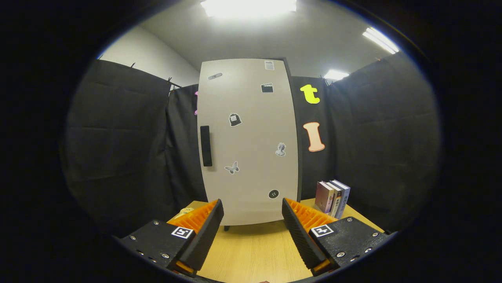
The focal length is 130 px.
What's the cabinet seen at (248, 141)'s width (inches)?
13.4 in
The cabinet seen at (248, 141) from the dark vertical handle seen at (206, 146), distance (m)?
0.143 m
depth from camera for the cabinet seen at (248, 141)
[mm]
438 mm
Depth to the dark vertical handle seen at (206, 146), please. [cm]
40.3 cm
